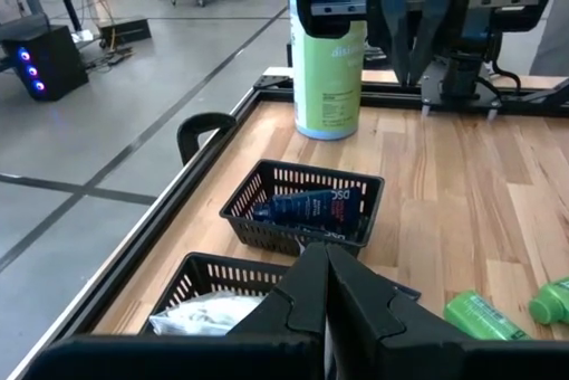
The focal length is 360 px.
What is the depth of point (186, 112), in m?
2.772
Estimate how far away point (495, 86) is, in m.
0.648
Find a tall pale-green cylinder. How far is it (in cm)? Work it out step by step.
Pixel: (326, 57)
Edges: (293, 69), (362, 69)
Size in pixels = 362 − 293 = 69 px
Physical size ≈ 10.1 cm
Distance = focal length × physical size / size in pixels = 360 × 10.1 / 69 = 52.7 cm
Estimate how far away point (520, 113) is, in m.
0.606
